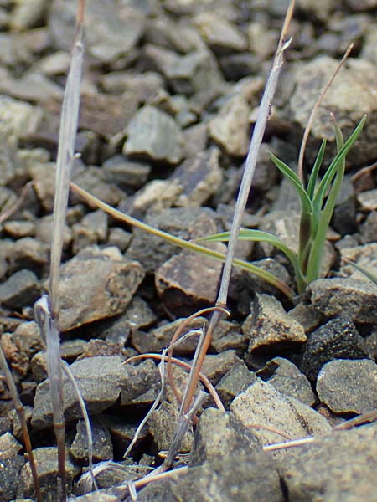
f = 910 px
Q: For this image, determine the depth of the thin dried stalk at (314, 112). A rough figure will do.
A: 19 cm
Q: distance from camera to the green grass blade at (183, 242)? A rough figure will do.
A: 19 cm
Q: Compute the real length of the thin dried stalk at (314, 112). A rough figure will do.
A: 3 cm
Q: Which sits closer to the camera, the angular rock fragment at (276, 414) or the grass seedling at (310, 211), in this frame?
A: the angular rock fragment
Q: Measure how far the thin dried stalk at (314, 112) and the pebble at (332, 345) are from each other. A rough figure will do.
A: 5 cm
